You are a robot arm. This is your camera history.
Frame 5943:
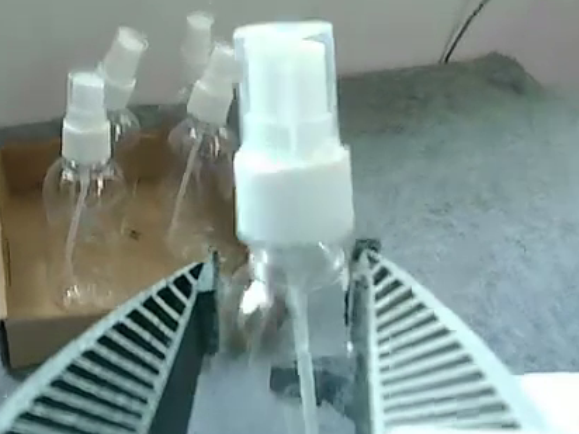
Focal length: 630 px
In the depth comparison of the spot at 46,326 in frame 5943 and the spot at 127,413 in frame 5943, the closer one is the spot at 127,413 in frame 5943.
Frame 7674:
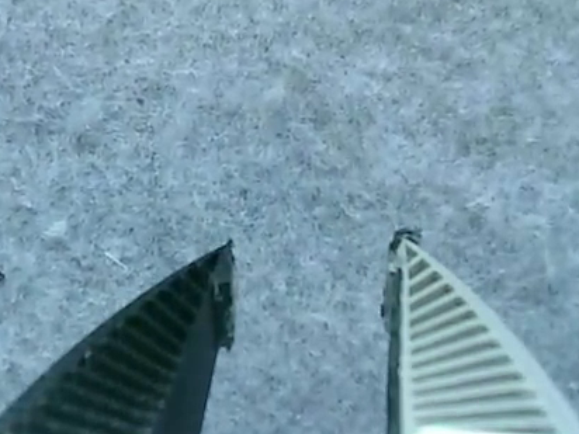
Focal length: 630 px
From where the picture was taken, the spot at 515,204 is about 15.1 cm away.
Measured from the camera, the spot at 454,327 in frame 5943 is 9.9 cm away.
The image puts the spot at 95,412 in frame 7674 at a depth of 8.9 cm.
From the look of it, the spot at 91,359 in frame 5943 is 9.7 cm from the camera.
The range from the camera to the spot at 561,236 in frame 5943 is 48.9 cm.
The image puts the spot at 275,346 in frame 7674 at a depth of 15.4 cm.
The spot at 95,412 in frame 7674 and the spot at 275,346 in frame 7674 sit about 6.9 cm from each other.
